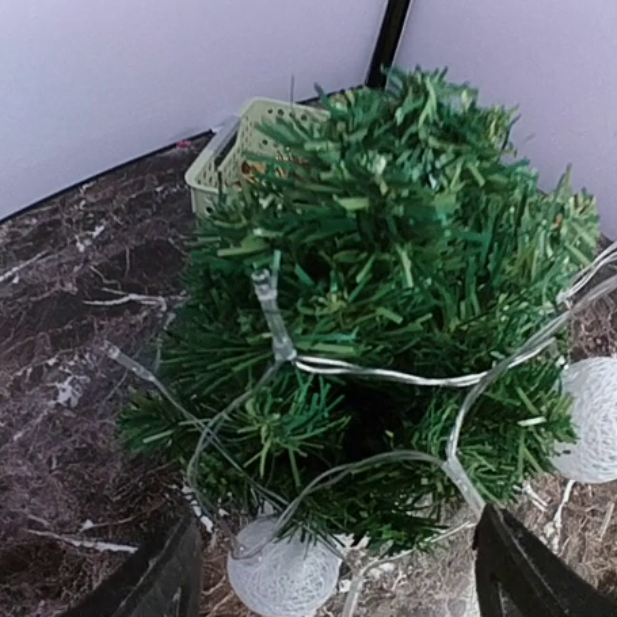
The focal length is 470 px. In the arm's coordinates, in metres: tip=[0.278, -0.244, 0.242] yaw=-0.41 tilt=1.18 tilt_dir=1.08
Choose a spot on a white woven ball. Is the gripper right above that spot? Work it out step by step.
White woven ball: at (290, 576)
Spot straight below the gripper: (289, 588)
Error right in the image ≈ 0.000 m
Error up in the image ≈ 0.004 m
Image right, in the arm's axes = (cos(yaw), sin(yaw)) = (cos(-0.41), sin(-0.41)) = (0.917, -0.399)
Image up, in the arm's axes = (-sin(yaw), cos(yaw)) = (0.399, 0.917)
Move = error right × image right + error up × image up = 0.000 × (0.917, -0.399) + 0.004 × (0.399, 0.917) = (0.002, 0.004) m
New position = tip + move = (0.278, -0.244) + (0.002, 0.004) = (0.280, -0.240) m
Length of the move = √(0.002² + 0.004²) = 0.004 m
Lined up (within 0.02 m)? 0.004 < 0.02, so yes
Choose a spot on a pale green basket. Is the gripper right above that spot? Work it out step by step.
Pale green basket: at (214, 172)
Spot straight below the gripper: (289, 588)
Error right in the image ≈ -0.091 m
Error up in the image ≈ 0.391 m
Image right, in the arm's axes = (cos(yaw), sin(yaw)) = (cos(-0.41), sin(-0.41)) = (0.917, -0.399)
Image up, in the arm's axes = (-sin(yaw), cos(yaw)) = (0.399, 0.917)
Move = error right × image right + error up × image up = -0.091 × (0.917, -0.399) + 0.391 × (0.399, 0.917) = (0.073, 0.395) m
New position = tip + move = (0.278, -0.244) + (0.073, 0.395) = (0.351, 0.151) m
Length of the move = √(0.073² + 0.395²) = 0.402 m
Lined up (within 0.02 m)? 0.402 ≥ 0.02, so no
